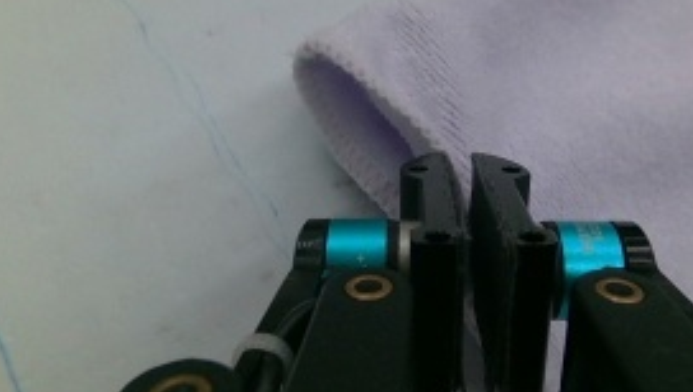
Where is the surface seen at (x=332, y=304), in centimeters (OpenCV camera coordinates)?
(-0.2, 1.3, 6.9)

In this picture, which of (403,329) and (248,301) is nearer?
(403,329)

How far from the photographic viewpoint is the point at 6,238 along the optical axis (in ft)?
0.40

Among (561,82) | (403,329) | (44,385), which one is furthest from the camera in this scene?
(561,82)

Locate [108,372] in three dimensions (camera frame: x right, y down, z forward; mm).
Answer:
(-44, 33, 110)

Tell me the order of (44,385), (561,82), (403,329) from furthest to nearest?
(561,82) > (44,385) > (403,329)

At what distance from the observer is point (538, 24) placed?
0.14m

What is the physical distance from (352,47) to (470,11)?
0.04 m

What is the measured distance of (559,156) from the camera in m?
0.12

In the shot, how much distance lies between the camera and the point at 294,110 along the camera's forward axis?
0.14 metres

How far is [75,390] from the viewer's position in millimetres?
108

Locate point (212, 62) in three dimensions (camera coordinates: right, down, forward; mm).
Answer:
(-34, -34, 144)

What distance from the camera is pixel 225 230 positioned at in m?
0.12

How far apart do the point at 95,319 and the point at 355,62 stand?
71 mm

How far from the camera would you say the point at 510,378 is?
8.0 cm

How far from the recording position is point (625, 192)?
110mm

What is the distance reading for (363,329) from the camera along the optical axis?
0.07m

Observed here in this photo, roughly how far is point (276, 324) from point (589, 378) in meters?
0.04

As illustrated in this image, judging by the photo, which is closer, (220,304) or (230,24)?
(220,304)

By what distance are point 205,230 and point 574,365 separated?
0.08m

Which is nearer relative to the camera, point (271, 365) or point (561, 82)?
point (271, 365)

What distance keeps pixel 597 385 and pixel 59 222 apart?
110 mm
